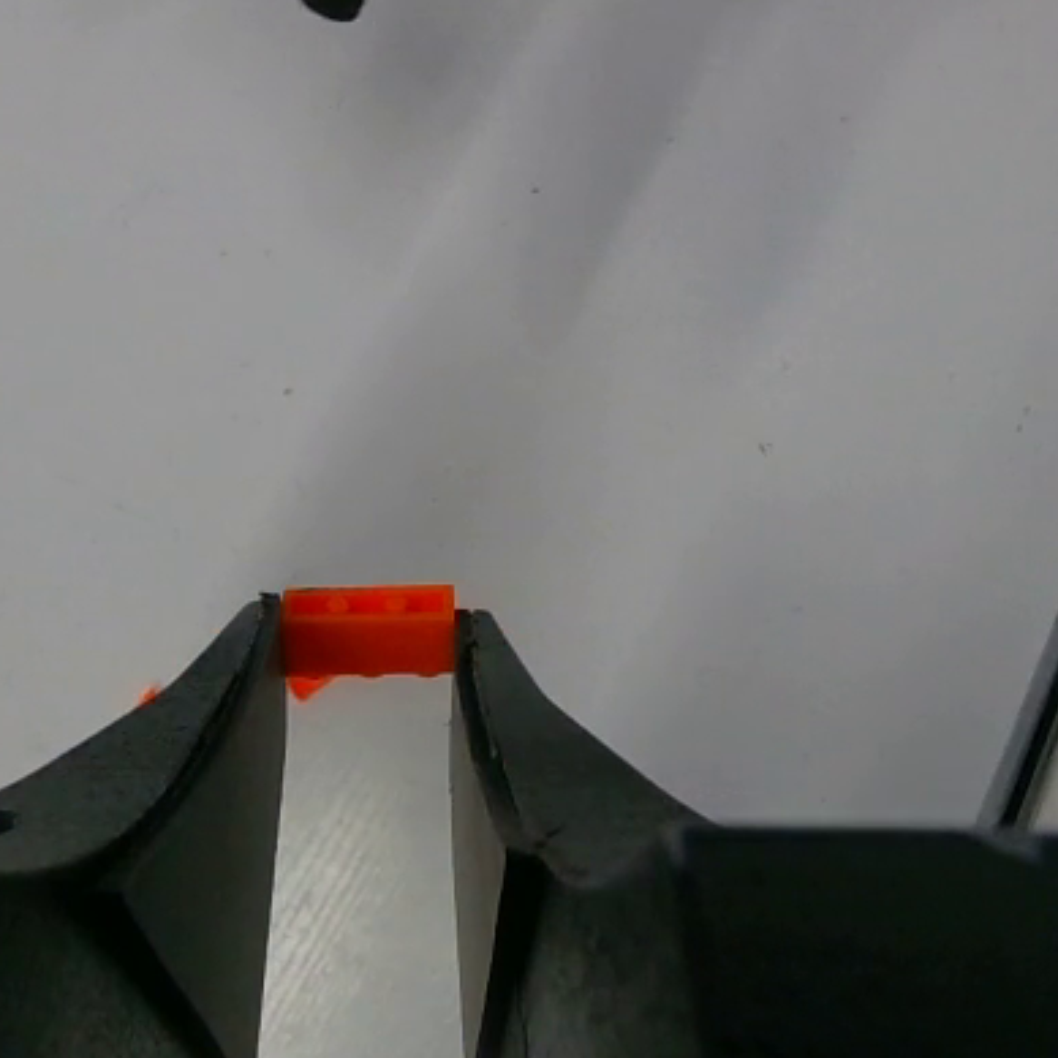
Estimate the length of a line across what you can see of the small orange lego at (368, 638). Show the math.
Real size ≈ 1.2 cm
Opposite edges: (367, 589), (370, 676)
Apparent size = √((370 - 367)² + (676 - 589)²) = 87 px
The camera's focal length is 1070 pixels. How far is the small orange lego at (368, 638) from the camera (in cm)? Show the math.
Depth = focal length × real size / apparent size = 1070 × 1.2 / 87 = 14.8 cm
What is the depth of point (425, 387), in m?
0.41
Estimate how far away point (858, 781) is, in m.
0.34
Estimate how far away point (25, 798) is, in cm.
8.3
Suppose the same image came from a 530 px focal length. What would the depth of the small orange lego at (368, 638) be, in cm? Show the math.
Depth = focal length × real size / apparent size = 530 × 1.2 / 87 = 7.3 cm
